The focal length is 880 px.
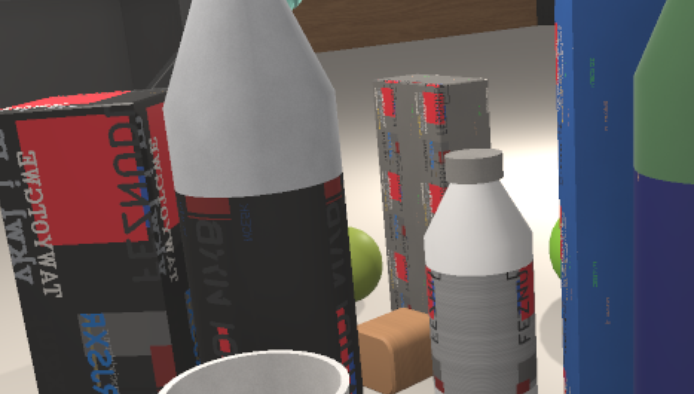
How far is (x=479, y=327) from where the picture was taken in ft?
1.474

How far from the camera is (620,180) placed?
388 millimetres

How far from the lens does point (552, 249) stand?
0.637 metres

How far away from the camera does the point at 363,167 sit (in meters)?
1.242

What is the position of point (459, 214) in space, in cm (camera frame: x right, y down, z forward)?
(5.8, 0.9, 44.8)

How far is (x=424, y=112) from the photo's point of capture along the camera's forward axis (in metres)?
0.552

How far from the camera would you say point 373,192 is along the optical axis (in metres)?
1.070

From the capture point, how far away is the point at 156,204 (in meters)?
0.400

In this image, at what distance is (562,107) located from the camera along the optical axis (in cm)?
41.9

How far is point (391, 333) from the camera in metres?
0.505

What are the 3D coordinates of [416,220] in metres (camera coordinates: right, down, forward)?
(0.047, 0.016, 0.586)
